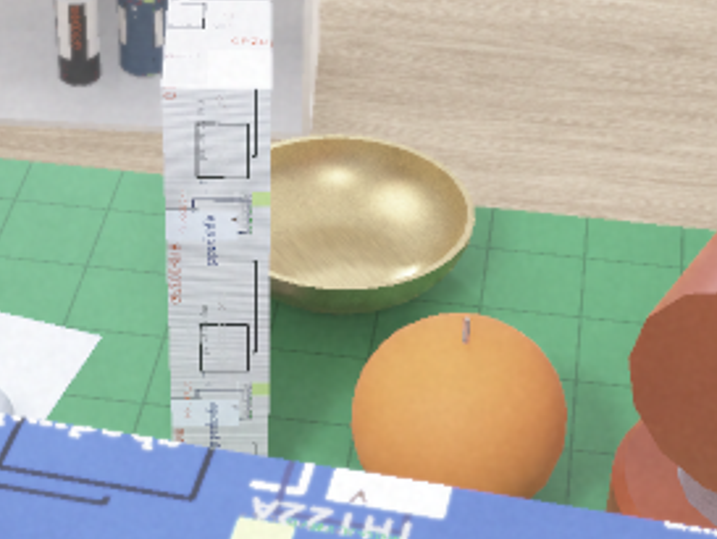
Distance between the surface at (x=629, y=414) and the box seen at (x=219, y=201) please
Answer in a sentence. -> My estimate is 21.3 cm.
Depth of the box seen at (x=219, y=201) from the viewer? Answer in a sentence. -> Its depth is about 70.8 cm.
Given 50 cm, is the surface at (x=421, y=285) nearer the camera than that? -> Nope.
